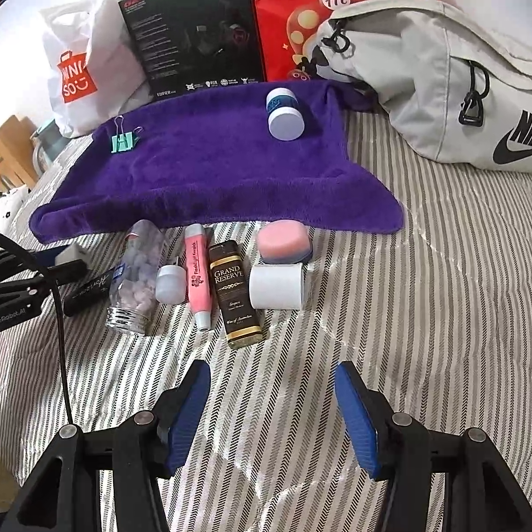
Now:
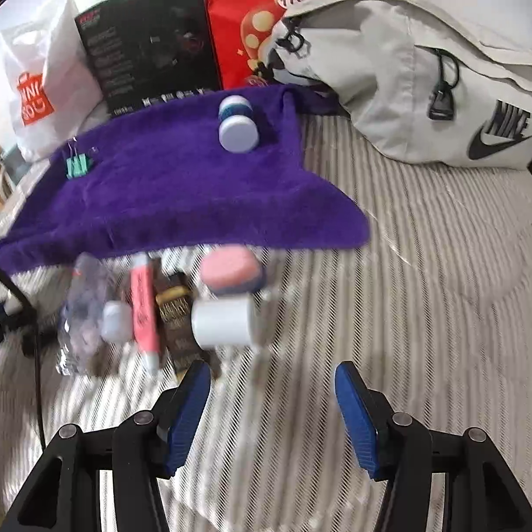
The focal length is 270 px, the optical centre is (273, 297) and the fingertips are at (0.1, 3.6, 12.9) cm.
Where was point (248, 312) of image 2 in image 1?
[300, 278]
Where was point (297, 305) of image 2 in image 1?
[339, 278]
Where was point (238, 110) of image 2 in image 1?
[286, 102]
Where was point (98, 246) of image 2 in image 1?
[152, 215]
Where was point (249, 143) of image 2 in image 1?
[297, 133]
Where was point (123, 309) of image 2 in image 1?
[178, 272]
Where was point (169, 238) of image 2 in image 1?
[222, 213]
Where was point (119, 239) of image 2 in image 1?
[174, 210]
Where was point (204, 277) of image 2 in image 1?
[260, 246]
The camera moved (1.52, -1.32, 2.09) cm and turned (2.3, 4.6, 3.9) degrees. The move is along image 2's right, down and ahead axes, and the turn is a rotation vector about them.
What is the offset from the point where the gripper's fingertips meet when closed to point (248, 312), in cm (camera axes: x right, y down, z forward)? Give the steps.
Match in image 1: (300, 278)
Lens distortion: small
Without the rotation = (300, 278) rotated by (-2.3, -4.6, -3.9) degrees = (277, 288)
Parallax in x = 277 - 248 = 29 px
Pixels from centre = 277 - 273 = 4 px
Depth = (focal length · move right - pixels from centre · move ahead) / parallax = (270 · 1.52 - 4 · 2.09) / 29 = (410.4 - 8.36) / 29 = 402.04 / 29 = 13.9 cm
Right of the camera = (x - centre x) · depth / focal length = (248 - 273) · 13.9 / 270 = -1.3 cm
Down from the camera = (y - centre y) · depth / focal length = (312 - 297) · 13.9 / 270 = 0.8 cm
From the fingertips = (right, down, depth) - fingertips = (-1.3, 0.8, 13.9) - (0.1, 3.6, 12.9) = (-1.4, -2.8, 1.0) cm
Is that point where the fingertips would close? no
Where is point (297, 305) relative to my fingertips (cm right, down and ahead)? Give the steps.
Match in image 1: (339, 278)
Lens distortion: small
Without the rotation = (339, 278) rotated by (-2.3, -4.6, -3.9) degrees = (315, 285)
Parallax in y = 285 - 305 = -20 px
Pixels from centre = 285 - 297 = -12 px
Depth = (focal length · move down - pixels from centre · move ahead) / parallax = (270 · (-1.32) - (-12) · 2.09) / (-20) = (-356.4 - (-25.08)) / (-20) = -331.32 / (-20) = 16.6 cm
Right of the camera = (x - centre x) · depth / focal length = (297 - 273) · 16.6 / 270 = 1.5 cm
Down from the camera = (y - centre y) · depth / focal length = (305 - 297) · 16.6 / 270 = 0.5 cm
From the fingertips = (right, down, depth) - fingertips = (1.5, 0.5, 16.6) - (0.1, 3.6, 12.9) = (1.4, -3.1, 3.7) cm
Is that point where the fingertips would close? no
